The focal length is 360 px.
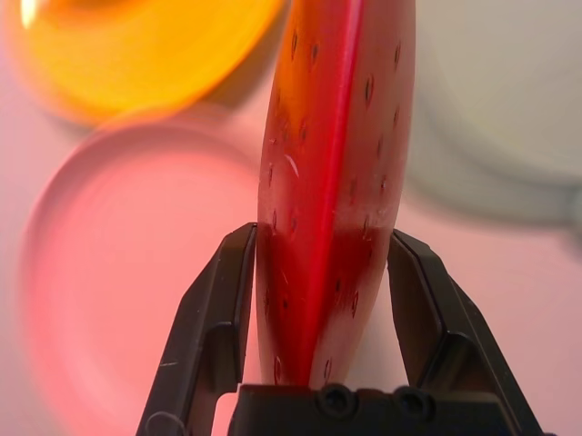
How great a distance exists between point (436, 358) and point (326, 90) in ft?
0.219

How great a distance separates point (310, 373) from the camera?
3.16 inches

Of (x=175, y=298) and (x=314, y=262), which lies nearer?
(x=314, y=262)

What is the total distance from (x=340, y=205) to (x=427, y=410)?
40 millimetres

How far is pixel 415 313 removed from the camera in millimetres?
99

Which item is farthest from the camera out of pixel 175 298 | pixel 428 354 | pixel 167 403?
pixel 175 298

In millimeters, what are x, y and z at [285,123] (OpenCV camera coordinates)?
(-1, -24, 88)

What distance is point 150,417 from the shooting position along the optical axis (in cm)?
6.4

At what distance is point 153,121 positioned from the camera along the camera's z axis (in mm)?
218

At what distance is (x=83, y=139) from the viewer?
0.800 ft

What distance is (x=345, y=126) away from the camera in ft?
0.226

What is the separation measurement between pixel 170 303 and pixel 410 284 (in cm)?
16.5

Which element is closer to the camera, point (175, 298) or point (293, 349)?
point (293, 349)

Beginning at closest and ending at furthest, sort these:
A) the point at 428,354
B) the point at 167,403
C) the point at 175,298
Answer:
1. the point at 167,403
2. the point at 428,354
3. the point at 175,298

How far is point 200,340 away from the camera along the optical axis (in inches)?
3.05

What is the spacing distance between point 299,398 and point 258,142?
0.170 metres

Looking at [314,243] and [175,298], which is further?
[175,298]

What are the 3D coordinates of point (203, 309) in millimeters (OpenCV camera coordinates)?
(-21, 21, 86)

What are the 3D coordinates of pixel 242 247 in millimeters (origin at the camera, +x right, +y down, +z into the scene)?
(-14, 8, 105)

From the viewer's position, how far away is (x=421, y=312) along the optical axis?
9.5 centimetres

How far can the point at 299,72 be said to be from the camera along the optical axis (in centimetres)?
7.9

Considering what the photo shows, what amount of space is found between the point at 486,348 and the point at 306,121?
2.49 inches

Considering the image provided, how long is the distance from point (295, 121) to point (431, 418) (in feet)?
0.210
